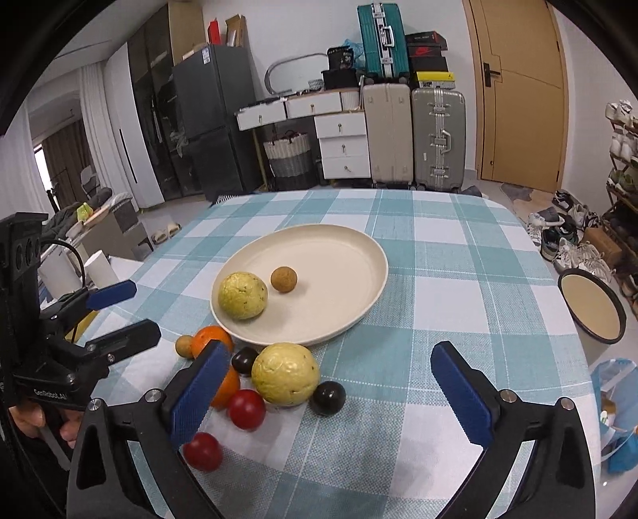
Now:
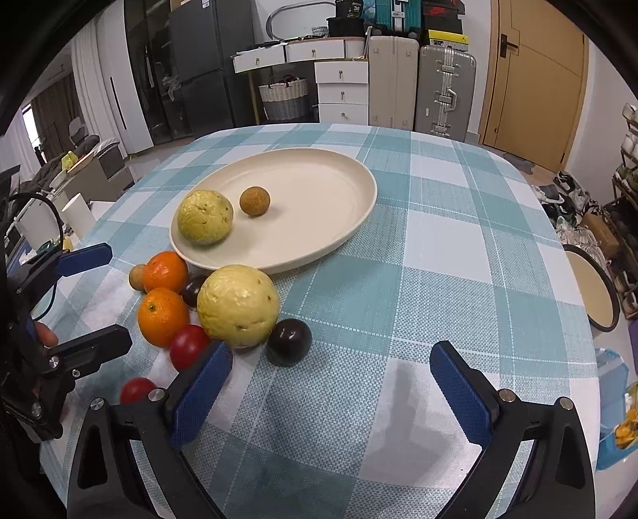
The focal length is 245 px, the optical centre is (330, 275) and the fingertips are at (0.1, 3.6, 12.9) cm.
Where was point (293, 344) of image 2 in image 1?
[332, 400]
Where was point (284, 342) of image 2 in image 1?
[325, 399]
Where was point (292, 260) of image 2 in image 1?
[326, 335]
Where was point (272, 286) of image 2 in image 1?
[312, 357]
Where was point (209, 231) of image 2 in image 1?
[249, 309]
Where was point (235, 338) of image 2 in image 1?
[289, 399]
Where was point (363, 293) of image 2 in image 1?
[383, 355]
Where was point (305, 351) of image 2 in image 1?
[341, 404]
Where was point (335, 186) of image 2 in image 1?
[351, 260]
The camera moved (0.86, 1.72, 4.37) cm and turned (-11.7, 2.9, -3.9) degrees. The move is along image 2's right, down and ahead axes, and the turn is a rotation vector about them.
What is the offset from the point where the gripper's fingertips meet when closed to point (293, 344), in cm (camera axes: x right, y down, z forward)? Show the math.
Match in image 1: (332, 400)
Lens distortion: small
With the camera's turn undone = (332, 400) rotated by (11.7, -2.9, 3.9) degrees = (314, 342)
Parallax in x = 314 - 293 = 21 px
Pixels from centre = 314 - 330 = -16 px
Depth = (focal length * move right - pixels from centre * move ahead) / parallax = (245 * 0.86 - (-16) * 4.37) / 21 = (210.7 - (-69.92)) / 21 = 280.62 / 21 = 13.4 cm
Right of the camera = (x - centre x) * depth / focal length = (293 - 330) * 13.4 / 245 = -2.0 cm
Down from the camera = (y - centre y) * depth / focal length = (344 - 275) * 13.4 / 245 = 3.8 cm
From the fingertips = (right, down, depth) - fingertips = (-2.0, 3.8, 13.4) - (0.1, 3.6, 12.9) = (-2.1, 0.2, 0.5) cm
Is that point where the fingertips would close? maybe
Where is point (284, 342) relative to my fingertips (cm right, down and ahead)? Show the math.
Match in image 1: (325, 399)
Lens distortion: small
With the camera's turn undone = (325, 399) rotated by (11.7, -2.9, 3.9) degrees = (307, 341)
Parallax in x = 307 - 284 = 23 px
Pixels from centre = 307 - 330 = -23 px
Depth = (focal length * move right - pixels from centre * move ahead) / parallax = (245 * 0.86 - (-23) * 4.37) / 23 = (210.7 - (-100.51)) / 23 = 311.21 / 23 = 13.5 cm
Right of the camera = (x - centre x) * depth / focal length = (284 - 330) * 13.5 / 245 = -2.5 cm
Down from the camera = (y - centre y) * depth / focal length = (342 - 275) * 13.5 / 245 = 3.7 cm
From the fingertips = (right, down, depth) - fingertips = (-2.5, 3.7, 13.5) - (0.1, 3.6, 12.9) = (-2.6, 0.1, 0.6) cm
Is that point where the fingertips would close? maybe
